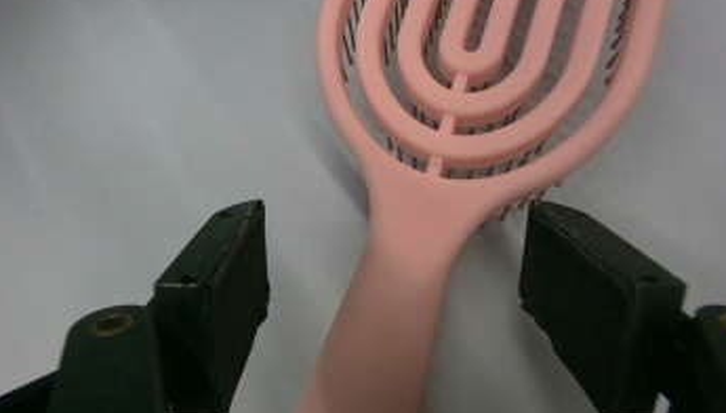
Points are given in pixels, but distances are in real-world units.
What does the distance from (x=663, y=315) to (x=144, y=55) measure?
0.553 feet

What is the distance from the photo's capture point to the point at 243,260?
82mm

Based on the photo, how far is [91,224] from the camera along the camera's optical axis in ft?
0.472

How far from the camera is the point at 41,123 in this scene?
159 mm

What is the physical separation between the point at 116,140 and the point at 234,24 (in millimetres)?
56

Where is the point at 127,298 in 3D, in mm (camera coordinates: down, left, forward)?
(27, 70, 134)

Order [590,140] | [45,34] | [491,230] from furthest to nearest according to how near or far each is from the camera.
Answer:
[45,34]
[491,230]
[590,140]

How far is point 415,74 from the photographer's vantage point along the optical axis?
10.5 cm

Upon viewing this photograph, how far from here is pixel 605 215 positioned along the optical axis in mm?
120

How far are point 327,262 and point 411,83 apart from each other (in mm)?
54

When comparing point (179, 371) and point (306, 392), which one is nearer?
point (179, 371)

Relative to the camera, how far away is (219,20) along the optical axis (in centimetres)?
16.0

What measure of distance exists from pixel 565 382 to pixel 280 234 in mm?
83

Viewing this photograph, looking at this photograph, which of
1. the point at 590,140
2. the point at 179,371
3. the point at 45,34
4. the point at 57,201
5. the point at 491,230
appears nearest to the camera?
the point at 179,371

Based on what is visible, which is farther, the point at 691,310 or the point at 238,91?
the point at 238,91

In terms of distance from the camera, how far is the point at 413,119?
0.105 meters

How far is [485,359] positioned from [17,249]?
0.148 meters

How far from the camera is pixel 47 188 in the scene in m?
0.151

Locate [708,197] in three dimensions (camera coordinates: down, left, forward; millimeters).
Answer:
(-2, -88, 117)

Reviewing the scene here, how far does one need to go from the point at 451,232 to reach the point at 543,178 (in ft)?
0.074

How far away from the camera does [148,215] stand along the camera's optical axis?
0.141 metres

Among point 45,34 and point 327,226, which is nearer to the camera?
point 327,226

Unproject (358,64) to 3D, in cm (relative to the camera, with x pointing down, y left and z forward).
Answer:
(-3.4, 0.1, 10.8)
